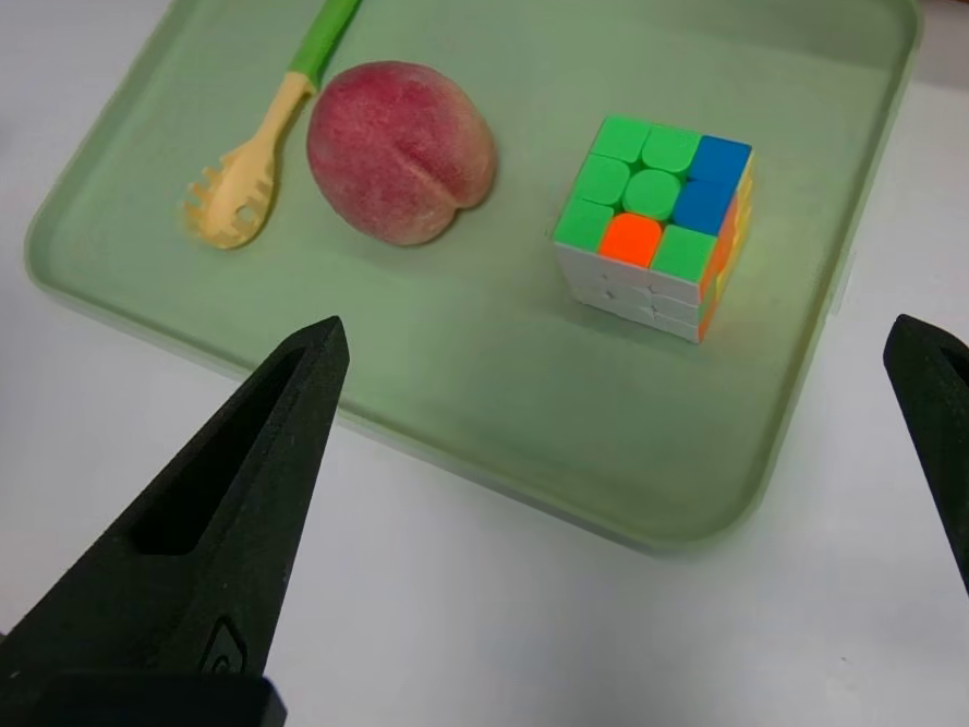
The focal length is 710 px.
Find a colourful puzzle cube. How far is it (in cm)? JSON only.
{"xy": [656, 216], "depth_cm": 24.1}
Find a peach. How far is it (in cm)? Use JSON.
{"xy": [399, 145], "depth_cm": 26.1}
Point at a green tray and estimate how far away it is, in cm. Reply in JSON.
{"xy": [617, 421], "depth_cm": 27.9}
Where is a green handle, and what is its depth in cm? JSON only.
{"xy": [331, 7], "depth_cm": 36.3}
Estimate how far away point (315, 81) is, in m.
0.358
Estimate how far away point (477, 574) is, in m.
0.273
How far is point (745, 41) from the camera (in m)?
0.320
